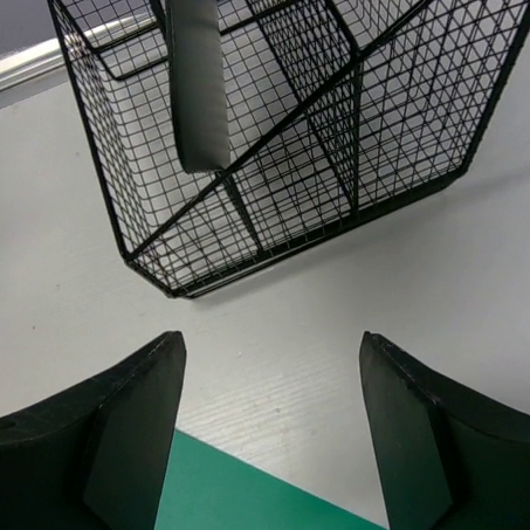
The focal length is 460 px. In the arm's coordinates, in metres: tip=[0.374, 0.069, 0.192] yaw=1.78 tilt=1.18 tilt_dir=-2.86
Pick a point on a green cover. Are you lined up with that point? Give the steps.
Green cover: at (225, 511)
Going straight down, the gripper lands at: (318, 391)
Offset right in the picture ≈ -0.067 m
Offset up in the picture ≈ -0.081 m
Picture right, in the arm's axes = (cos(yaw), sin(yaw)) = (cos(1.78), sin(1.78)) = (-0.208, 0.978)
Picture up, in the arm's axes = (-sin(yaw), cos(yaw)) = (-0.978, -0.208)
Move = offset right · picture right + offset up · picture up = -0.067 · (-0.208, 0.978) + (-0.081) · (-0.978, -0.208) = (0.093, -0.049) m
New position = tip + move = (0.374, 0.069) + (0.093, -0.049) = (0.467, 0.020) m
Length of the move = √(0.093² + (-0.049)²) = 0.105 m
Lined up (within 0.02 m)? 0.105 ≥ 0.02, so no
